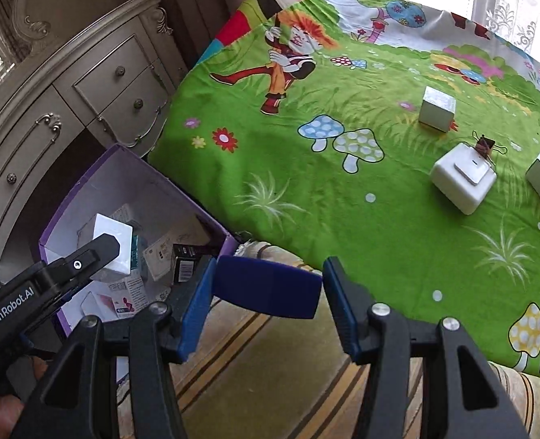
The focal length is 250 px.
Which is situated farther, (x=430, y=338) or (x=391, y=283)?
(x=391, y=283)

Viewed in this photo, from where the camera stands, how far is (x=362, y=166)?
0.794 feet

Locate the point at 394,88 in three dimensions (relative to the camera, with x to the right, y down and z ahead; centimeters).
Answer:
(18.2, -18.6, 29.2)

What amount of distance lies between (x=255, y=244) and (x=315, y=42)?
0.389 m

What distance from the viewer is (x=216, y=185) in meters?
0.260

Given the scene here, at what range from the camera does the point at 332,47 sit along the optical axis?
37.2 centimetres

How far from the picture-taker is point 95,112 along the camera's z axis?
443 mm

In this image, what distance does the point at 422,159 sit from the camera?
231 millimetres

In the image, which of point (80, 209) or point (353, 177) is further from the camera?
point (80, 209)

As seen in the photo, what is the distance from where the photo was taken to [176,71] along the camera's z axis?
1.969ft

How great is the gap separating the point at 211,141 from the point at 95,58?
0.439 m

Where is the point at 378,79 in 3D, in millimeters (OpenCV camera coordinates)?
(166, -209, 308)

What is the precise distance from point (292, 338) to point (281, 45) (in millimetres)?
422

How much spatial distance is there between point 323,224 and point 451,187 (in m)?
0.131

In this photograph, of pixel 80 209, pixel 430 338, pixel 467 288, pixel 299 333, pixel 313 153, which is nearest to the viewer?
pixel 430 338

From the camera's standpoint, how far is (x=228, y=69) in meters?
0.318

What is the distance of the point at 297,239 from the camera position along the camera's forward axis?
0.221 metres
